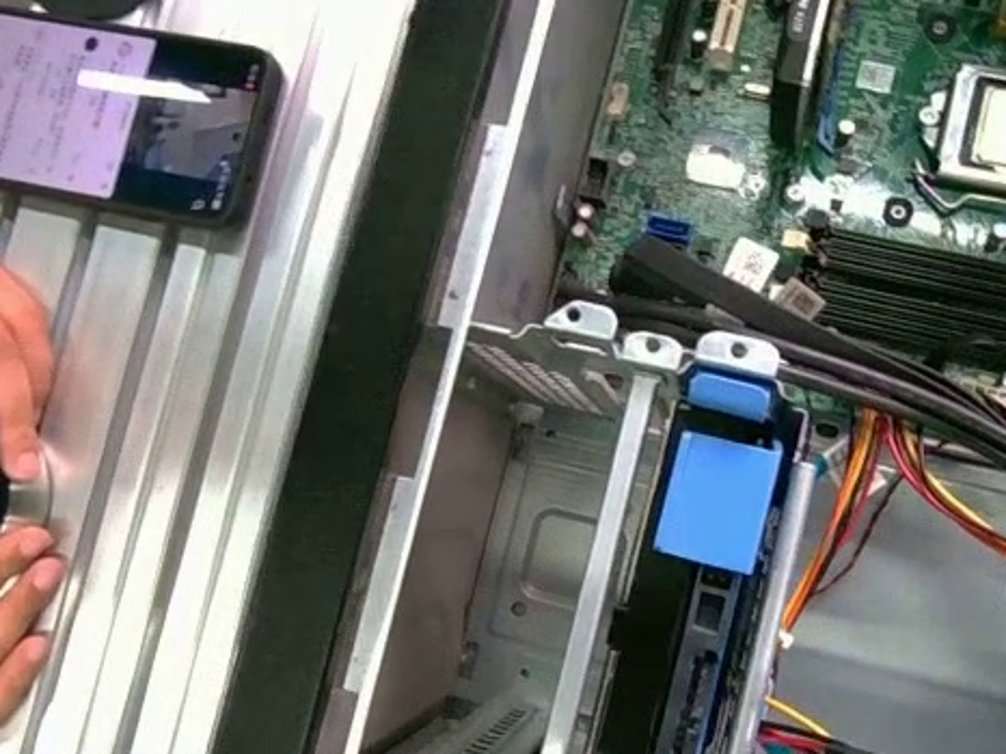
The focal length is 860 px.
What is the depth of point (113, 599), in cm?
36.0
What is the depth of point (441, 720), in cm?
29.9
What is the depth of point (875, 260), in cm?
31.6
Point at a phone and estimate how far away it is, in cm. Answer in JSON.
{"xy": [109, 117], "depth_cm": 36.6}
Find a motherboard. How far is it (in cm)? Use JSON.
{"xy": [979, 145], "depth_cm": 31.8}
